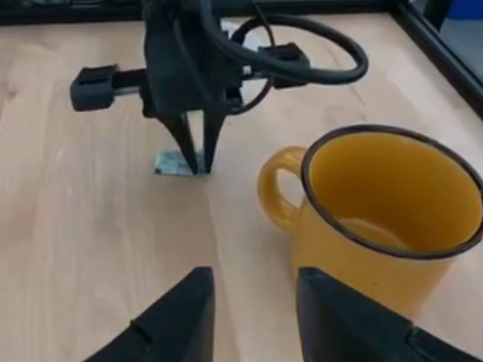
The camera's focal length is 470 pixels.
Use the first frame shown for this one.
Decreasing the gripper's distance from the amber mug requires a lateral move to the right.
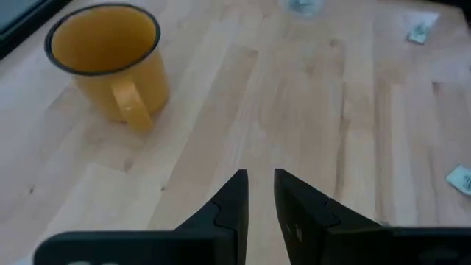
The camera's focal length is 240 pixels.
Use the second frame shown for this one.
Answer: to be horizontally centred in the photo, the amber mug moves right.
